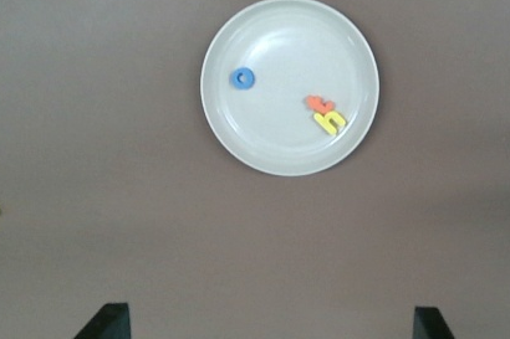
**Question:** tcp to the beige plate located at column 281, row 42 along the approach axis, how far
[mm] Just the number.
**Answer:** 397

**Question:** In the gripper frame, how far must I translate up or down so I'm aligned with the beige plate? [mm]
**Answer:** up by 127

